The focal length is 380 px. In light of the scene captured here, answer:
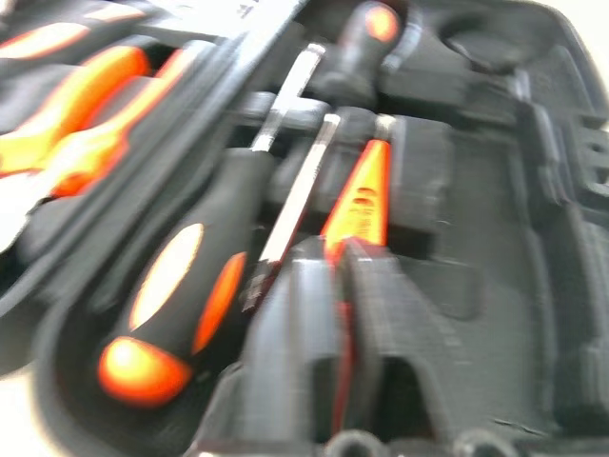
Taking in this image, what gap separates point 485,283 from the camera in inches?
4.53

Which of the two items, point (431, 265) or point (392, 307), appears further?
point (431, 265)

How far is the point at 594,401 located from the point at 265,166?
0.11 m

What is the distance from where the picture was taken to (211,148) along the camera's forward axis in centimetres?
13.4

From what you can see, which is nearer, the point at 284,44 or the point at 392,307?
the point at 392,307

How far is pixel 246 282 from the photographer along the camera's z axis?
108mm

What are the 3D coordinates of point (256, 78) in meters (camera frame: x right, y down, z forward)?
(-0.020, -0.064, 0.160)

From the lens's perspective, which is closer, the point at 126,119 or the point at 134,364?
the point at 134,364

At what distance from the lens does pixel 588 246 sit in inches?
4.07

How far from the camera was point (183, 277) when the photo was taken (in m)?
0.10

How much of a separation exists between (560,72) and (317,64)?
105 mm

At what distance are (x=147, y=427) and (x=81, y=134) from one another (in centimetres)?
9.9

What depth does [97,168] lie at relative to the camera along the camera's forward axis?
4.88 inches

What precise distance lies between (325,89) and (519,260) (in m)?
0.10

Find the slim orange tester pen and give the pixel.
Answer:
[359, 195]

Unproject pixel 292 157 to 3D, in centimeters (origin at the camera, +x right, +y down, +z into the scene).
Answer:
(-0.4, -2.6, 13.6)

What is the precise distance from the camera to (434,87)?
164mm

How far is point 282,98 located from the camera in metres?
0.15
